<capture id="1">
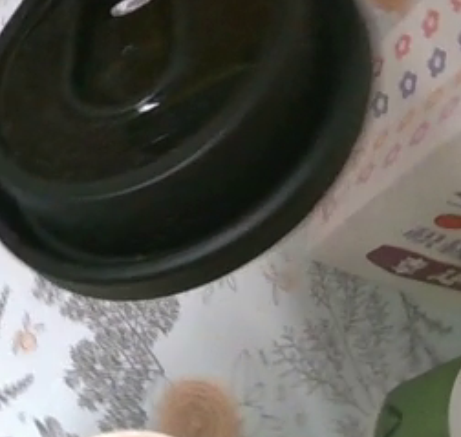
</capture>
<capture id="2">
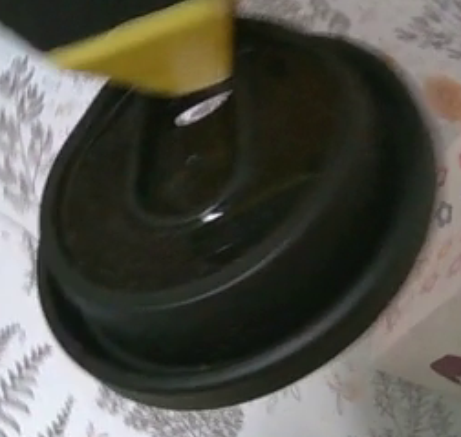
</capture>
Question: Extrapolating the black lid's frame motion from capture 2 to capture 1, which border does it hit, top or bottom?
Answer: Top

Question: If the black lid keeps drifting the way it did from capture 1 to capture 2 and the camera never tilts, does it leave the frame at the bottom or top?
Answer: Bottom

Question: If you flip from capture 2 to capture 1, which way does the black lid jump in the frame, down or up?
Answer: Up

